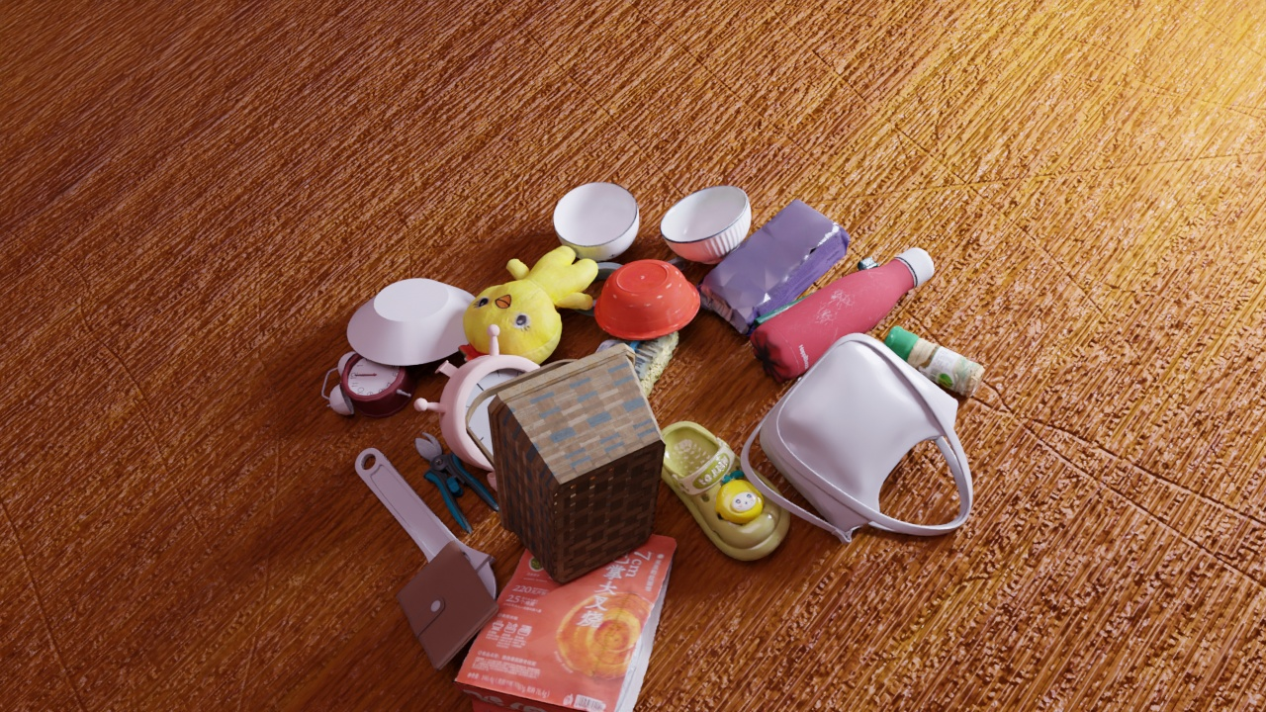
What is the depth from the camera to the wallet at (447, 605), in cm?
93.2
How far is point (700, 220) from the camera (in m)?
1.134
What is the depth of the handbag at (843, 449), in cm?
95.6
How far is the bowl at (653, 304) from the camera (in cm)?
109.2
